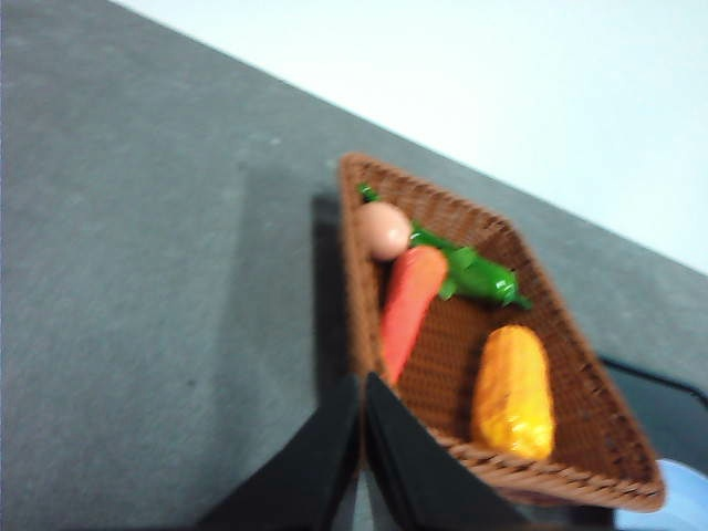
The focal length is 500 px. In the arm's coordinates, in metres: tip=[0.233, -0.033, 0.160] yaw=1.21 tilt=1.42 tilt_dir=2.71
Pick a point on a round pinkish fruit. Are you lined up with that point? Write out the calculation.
Round pinkish fruit: pixel (385, 230)
Going straight down, the gripper lands: below the image
Error right in the image ≈ 0.052 m
Error up in the image ≈ 0.269 m
Image right, in the arm's axes = (cos(yaw), sin(yaw)) = (cos(1.21), sin(1.21)) = (0.353, 0.936)
Image up, in the arm's axes = (-sin(yaw), cos(yaw)) = (-0.936, 0.353)
Move = error right · image right + error up · image up = 0.052 · (0.353, 0.936) + 0.269 · (-0.936, 0.353) = (-0.233, 0.144) m
Goal = tip + move = (0.233, -0.033) + (-0.233, 0.144) = (0.000, 0.111) m
Length of the move = √((-0.233)² + 0.144²) = 0.274 m
Lined up (within 0.02 m)? 0.274 ≥ 0.02, so no
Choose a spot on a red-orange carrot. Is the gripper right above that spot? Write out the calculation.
Red-orange carrot: pixel (407, 309)
Going straight down, the gripper lands: below the image
Error right in the image ≈ 0.071 m
Error up in the image ≈ 0.184 m
Image right, in the arm's axes = (cos(yaw), sin(yaw)) = (cos(1.21), sin(1.21)) = (0.353, 0.936)
Image up, in the arm's axes = (-sin(yaw), cos(yaw)) = (-0.936, 0.353)
Move = error right · image right + error up · image up = 0.071 · (0.353, 0.936) + 0.184 · (-0.936, 0.353) = (-0.147, 0.131) m
Goal = tip + move = (0.233, -0.033) + (-0.147, 0.131) = (0.086, 0.098) m
Length of the move = √((-0.147)² + 0.131²) = 0.197 m
Lined up (within 0.02 m)? 0.197 ≥ 0.02, so no
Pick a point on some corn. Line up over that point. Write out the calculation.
Corn: pixel (516, 392)
Going straight down, the gripper lands: below the image
Error right in the image ≈ 0.135 m
Error up in the image ≈ 0.130 m
Image right, in the arm's axes = (cos(yaw), sin(yaw)) = (cos(1.21), sin(1.21)) = (0.353, 0.936)
Image up, in the arm's axes = (-sin(yaw), cos(yaw)) = (-0.936, 0.353)
Move = error right · image right + error up · image up = 0.135 · (0.353, 0.936) + 0.130 · (-0.936, 0.353) = (-0.074, 0.172) m
Goal = tip + move = (0.233, -0.033) + (-0.074, 0.172) = (0.159, 0.139) m
Length of the move = √((-0.074)² + 0.172²) = 0.187 m
Lined up already (within 0.02 m)? 0.187 ≥ 0.02, so no
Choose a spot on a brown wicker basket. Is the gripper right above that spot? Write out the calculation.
Brown wicker basket: pixel (365, 278)
Going straight down, the gripper lands: below the image
Error right in the image ≈ 0.030 m
Error up in the image ≈ 0.165 m
Image right, in the arm's axes = (cos(yaw), sin(yaw)) = (cos(1.21), sin(1.21)) = (0.353, 0.936)
Image up, in the arm's axes = (-sin(yaw), cos(yaw)) = (-0.936, 0.353)
Move = error right · image right + error up · image up = 0.030 · (0.353, 0.936) + 0.165 · (-0.936, 0.353) = (-0.144, 0.086) m
Goal = tip + move = (0.233, -0.033) + (-0.144, 0.086) = (0.089, 0.053) m
Length of the move = √((-0.144)² + 0.086²) = 0.168 m
Lined up (within 0.02 m)? 0.168 ≥ 0.02, so no
